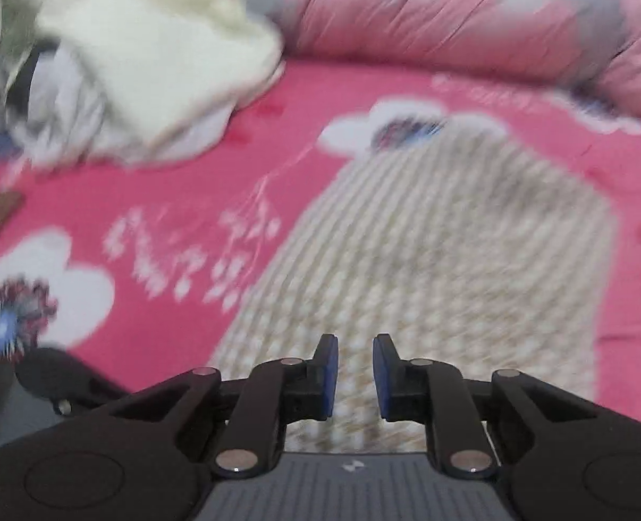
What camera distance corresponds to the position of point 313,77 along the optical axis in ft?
2.12

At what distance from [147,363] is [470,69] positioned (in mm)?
705

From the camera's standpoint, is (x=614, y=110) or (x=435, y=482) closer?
(x=435, y=482)

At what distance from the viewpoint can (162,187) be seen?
0.45 metres

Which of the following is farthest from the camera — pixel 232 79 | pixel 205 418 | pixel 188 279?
pixel 232 79

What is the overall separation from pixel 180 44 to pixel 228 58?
0.283 ft

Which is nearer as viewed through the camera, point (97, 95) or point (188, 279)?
point (188, 279)

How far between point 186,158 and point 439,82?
0.44 metres

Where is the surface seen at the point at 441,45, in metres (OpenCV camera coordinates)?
(0.211, -0.387, 0.620)

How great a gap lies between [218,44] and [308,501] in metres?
0.70

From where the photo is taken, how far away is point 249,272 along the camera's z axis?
0.37m

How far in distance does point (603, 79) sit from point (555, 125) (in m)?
0.24

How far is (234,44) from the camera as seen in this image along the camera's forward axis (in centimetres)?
60.5

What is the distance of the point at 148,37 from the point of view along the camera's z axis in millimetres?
506

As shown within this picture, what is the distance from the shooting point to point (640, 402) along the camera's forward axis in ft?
0.80

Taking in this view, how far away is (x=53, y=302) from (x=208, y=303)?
0.17m

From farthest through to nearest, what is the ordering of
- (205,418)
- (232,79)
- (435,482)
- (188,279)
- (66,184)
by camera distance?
(232,79), (66,184), (188,279), (205,418), (435,482)

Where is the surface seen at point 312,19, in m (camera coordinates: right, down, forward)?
(-0.021, -0.433, 0.629)

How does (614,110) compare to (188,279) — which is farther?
(614,110)

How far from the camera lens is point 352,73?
65.5 centimetres

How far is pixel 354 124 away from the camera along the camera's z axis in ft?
1.77

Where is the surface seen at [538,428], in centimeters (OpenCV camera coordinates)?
(3.9, 3.1, 6.1)

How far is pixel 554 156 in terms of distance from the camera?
48.9 cm
